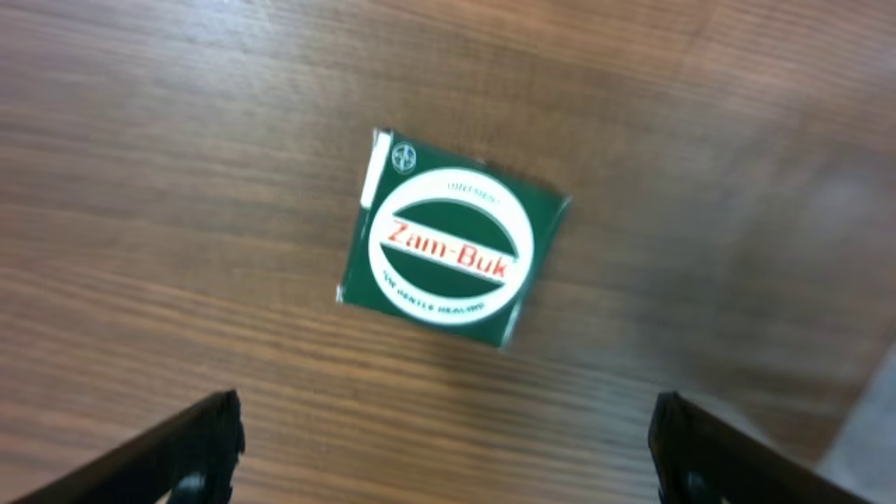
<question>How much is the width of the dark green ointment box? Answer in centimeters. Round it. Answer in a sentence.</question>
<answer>It's about 6 cm across.</answer>
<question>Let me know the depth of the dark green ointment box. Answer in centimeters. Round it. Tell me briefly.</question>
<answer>About 15 cm.</answer>
